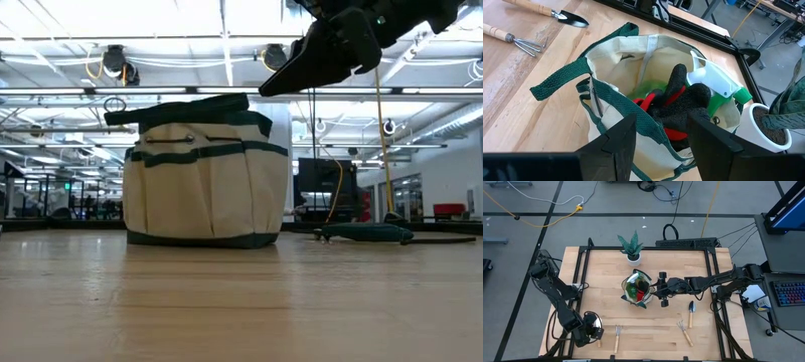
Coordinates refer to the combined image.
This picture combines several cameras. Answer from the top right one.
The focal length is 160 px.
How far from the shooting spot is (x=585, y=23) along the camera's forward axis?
39.6 centimetres

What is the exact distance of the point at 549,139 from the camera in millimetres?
231

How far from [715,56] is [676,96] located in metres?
0.422

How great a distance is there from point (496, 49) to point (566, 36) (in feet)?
0.406

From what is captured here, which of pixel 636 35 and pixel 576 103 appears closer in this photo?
pixel 636 35

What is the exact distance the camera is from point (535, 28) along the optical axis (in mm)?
336

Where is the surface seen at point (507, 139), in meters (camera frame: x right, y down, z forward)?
(-0.181, 0.063, 0.213)

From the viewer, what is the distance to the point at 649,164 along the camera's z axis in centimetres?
15.0

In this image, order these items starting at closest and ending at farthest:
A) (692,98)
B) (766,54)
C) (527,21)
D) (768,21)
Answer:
1. (692,98)
2. (527,21)
3. (766,54)
4. (768,21)

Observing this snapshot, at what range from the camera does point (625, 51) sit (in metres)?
0.198

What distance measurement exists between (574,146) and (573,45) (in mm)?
214

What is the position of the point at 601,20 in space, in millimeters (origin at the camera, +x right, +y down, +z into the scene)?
(-116, -190, 430)

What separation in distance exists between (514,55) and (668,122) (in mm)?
299

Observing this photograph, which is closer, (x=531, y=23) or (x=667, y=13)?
(x=531, y=23)

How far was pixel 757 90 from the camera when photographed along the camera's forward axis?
469 millimetres

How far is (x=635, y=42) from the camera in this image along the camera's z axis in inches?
7.93

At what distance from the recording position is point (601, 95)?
0.481 ft

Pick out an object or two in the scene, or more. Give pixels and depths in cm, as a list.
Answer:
- glove (681, 100): 16.9 cm
